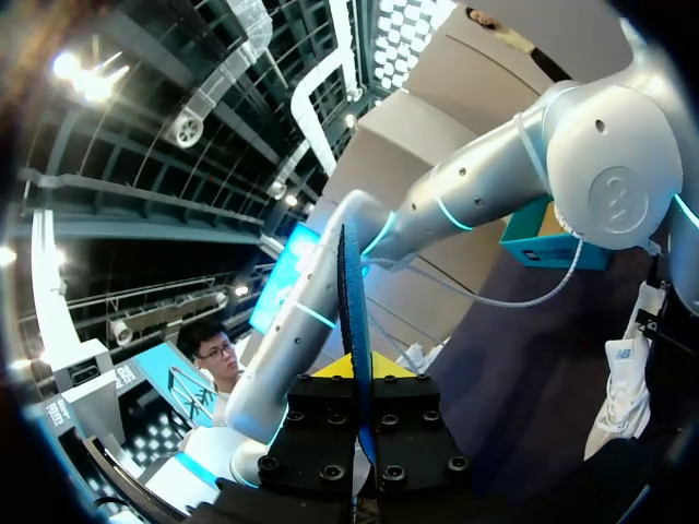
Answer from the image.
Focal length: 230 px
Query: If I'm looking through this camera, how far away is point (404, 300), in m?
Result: 2.05m
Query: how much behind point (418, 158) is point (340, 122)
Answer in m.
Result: 6.13m
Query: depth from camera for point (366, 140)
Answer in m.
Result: 1.61m
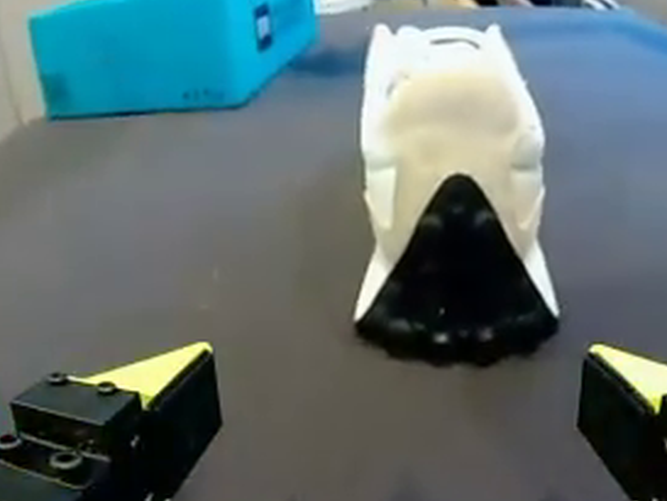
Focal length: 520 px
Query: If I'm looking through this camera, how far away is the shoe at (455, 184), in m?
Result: 0.18m
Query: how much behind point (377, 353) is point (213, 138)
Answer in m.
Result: 0.25m
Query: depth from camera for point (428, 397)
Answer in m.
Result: 0.21m
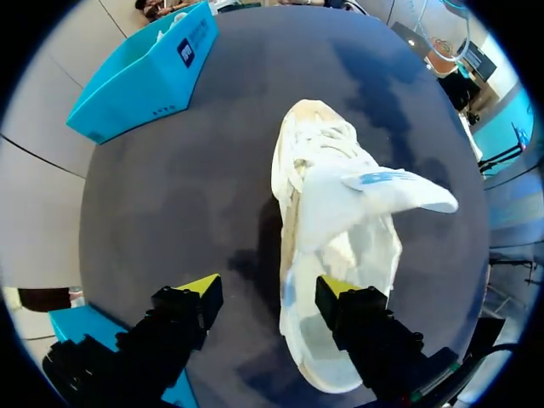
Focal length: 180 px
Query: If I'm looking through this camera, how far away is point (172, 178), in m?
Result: 0.24m
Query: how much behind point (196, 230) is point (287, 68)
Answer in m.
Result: 0.04m
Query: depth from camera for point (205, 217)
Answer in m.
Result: 0.22m
